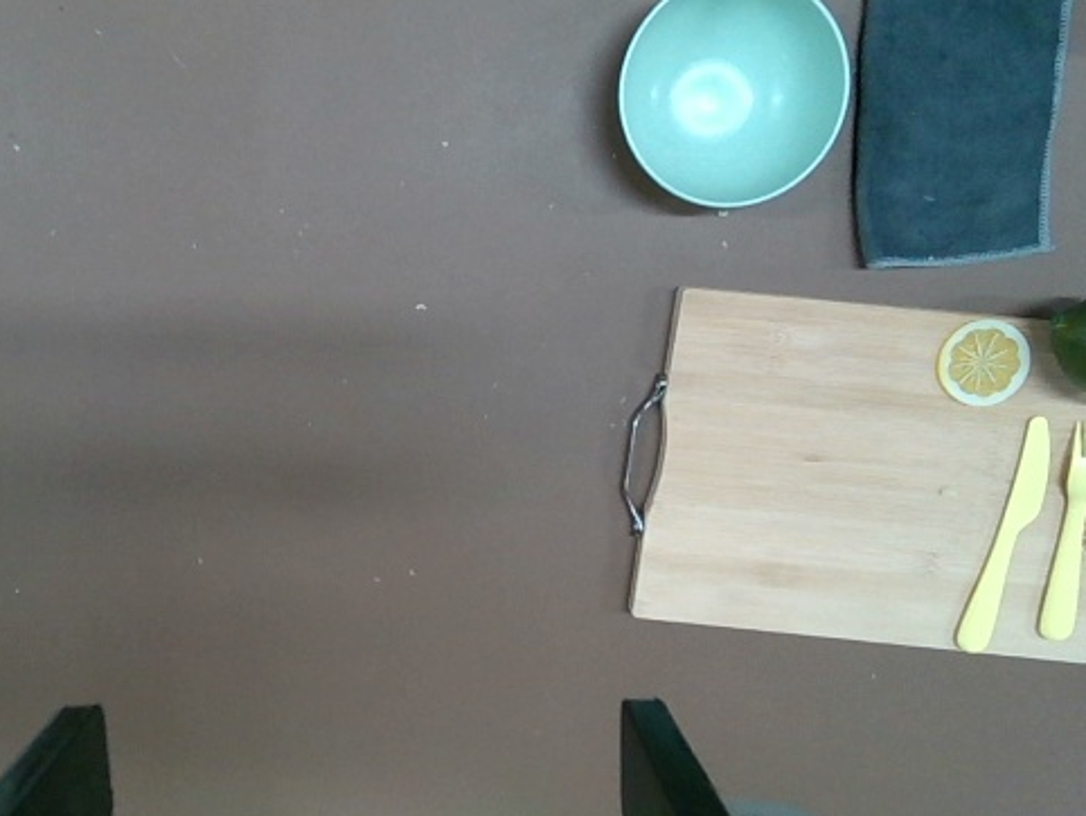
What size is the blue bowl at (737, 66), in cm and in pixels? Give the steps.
Real size ≈ 13.4 cm
Edges: (654, 7), (815, 168)
Apparent size = √((815 - 654)² + (168 - 7)²) = 228 px
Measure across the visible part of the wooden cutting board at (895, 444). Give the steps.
Real size ≈ 23.8 cm
Edges: (875, 642), (909, 310)
Apparent size = √((909 - 875)² + (642 - 310)²) = 334 px
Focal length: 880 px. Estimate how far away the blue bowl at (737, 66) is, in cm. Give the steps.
Depth = focal length · real size / apparent size = 880 · 13.4 / 228 = 51.7 cm
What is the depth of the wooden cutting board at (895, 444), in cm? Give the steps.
Depth = focal length · real size / apparent size = 880 · 23.8 / 334 = 62.7 cm
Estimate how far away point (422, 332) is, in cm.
60.0
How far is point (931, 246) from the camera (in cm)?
56.7
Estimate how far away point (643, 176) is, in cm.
57.0
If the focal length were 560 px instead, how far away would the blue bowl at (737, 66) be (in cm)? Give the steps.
Depth = focal length · real size / apparent size = 560 · 13.4 / 228 = 32.9 cm
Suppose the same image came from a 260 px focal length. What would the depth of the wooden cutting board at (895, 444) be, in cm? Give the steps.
Depth = focal length · real size / apparent size = 260 · 23.8 / 334 = 18.5 cm
